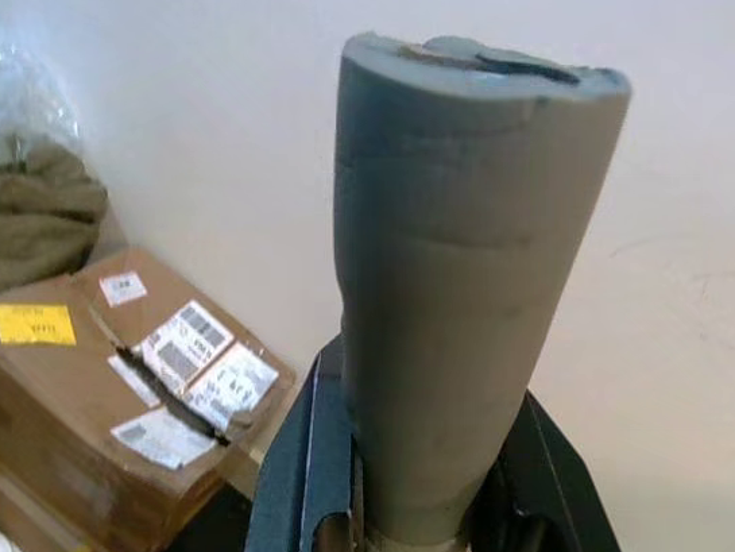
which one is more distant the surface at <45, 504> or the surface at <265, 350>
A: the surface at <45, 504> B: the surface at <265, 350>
B
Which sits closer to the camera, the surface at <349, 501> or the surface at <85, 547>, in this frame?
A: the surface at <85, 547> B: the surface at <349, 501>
B
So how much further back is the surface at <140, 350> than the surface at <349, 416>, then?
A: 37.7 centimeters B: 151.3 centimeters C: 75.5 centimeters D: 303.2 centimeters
C
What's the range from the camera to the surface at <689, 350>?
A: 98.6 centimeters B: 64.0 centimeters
B
